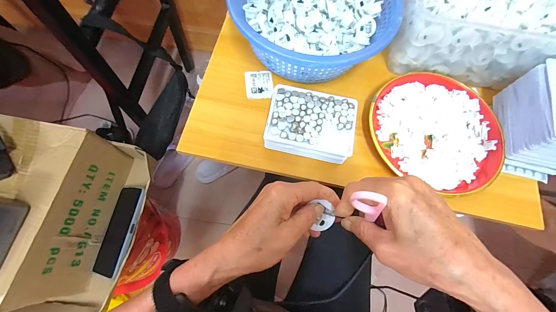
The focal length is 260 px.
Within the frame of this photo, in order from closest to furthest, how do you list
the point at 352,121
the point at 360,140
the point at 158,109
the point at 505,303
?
the point at 505,303
the point at 352,121
the point at 360,140
the point at 158,109

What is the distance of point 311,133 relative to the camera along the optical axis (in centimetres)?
37.6

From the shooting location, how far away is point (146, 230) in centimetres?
57.6

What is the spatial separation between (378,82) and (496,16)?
178 mm

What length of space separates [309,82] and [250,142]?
14.7 centimetres

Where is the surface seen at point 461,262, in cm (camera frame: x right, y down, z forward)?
(12.1, 7.0, 16.9)

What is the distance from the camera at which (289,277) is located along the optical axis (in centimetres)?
48.3

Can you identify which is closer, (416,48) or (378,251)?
(378,251)

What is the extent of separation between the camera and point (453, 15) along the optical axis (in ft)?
1.224

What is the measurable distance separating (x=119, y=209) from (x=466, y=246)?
0.561 m

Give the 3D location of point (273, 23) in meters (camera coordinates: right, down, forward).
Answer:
(-0.008, -0.234, 0.448)

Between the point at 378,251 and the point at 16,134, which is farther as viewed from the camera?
the point at 16,134

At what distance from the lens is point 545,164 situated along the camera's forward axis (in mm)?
400

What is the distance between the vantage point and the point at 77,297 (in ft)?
1.445

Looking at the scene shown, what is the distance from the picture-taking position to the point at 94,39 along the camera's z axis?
487mm

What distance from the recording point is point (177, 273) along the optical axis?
22.0 cm

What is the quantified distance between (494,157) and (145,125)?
30.80 inches

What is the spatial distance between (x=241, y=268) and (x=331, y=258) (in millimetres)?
262

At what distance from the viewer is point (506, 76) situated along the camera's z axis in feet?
1.474

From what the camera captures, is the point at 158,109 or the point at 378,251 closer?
the point at 378,251

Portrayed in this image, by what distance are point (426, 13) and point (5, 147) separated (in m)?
0.674

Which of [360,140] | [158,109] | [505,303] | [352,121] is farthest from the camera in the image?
[158,109]

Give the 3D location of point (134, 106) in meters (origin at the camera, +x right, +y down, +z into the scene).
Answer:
(-0.380, -0.132, 0.674)
